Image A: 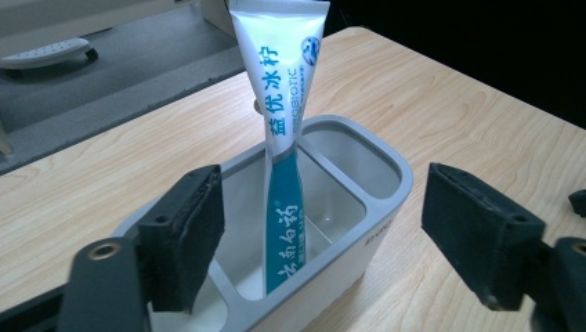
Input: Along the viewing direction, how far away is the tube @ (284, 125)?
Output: 0.137m
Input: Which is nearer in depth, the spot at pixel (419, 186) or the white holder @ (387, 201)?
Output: the white holder @ (387, 201)
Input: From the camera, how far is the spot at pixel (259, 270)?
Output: 0.237m
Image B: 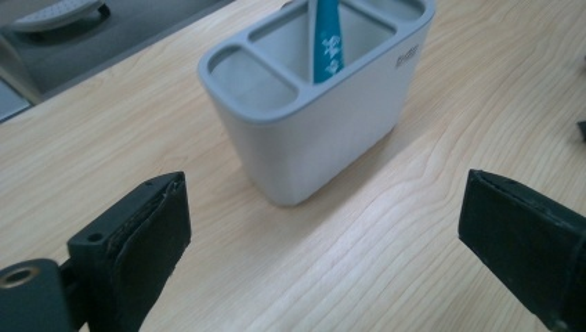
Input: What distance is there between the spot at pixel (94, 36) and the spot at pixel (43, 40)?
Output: 0.262m
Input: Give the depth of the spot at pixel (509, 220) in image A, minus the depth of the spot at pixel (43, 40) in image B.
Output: -1.411m
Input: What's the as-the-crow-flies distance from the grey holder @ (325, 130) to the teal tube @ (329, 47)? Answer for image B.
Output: 0.054m
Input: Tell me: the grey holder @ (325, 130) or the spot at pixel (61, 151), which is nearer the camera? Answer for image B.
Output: the grey holder @ (325, 130)
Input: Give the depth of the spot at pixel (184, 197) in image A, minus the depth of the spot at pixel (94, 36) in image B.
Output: -1.386m
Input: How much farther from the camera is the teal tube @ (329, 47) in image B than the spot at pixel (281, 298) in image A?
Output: 0.072m
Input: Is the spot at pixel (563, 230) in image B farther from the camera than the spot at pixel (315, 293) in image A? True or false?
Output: false
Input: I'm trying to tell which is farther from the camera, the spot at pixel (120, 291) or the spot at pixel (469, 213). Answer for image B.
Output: the spot at pixel (469, 213)
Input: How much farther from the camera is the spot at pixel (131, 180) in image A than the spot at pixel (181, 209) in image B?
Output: 0.208m
